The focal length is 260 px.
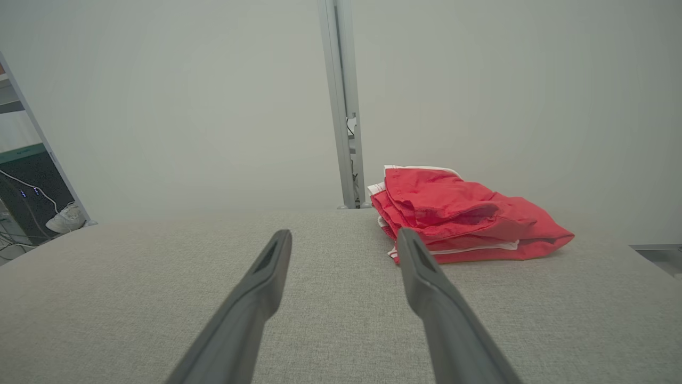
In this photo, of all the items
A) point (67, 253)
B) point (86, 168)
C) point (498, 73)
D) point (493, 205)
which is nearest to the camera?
point (493, 205)

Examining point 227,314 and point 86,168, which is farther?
point 86,168

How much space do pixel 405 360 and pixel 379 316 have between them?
47mm

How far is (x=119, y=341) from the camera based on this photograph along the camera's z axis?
0.856 ft

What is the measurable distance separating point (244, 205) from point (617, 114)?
1046 millimetres

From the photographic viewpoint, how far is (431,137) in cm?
70.2

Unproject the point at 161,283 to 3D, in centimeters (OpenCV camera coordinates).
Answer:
(-23.6, 9.4, 34.1)

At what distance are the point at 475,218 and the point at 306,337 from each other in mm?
212

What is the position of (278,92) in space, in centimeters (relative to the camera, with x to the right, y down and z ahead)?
(-16.5, -32.3, 69.7)

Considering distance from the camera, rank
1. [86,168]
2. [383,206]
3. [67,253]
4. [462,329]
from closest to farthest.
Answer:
[462,329]
[383,206]
[67,253]
[86,168]

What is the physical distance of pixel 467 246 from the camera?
0.298 m

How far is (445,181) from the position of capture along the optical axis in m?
0.382

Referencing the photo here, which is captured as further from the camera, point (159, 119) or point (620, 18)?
point (159, 119)

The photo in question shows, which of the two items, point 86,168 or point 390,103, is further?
point 86,168

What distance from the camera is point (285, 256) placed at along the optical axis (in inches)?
3.79

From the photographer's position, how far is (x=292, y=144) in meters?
0.747

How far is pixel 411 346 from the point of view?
0.215m

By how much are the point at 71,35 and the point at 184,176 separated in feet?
1.597

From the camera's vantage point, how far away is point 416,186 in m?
0.369

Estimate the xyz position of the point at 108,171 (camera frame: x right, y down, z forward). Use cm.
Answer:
(-77.6, -13.8, 85.4)

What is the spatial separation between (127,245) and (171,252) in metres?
0.120

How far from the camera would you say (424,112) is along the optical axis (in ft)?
2.226

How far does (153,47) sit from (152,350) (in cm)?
79.5
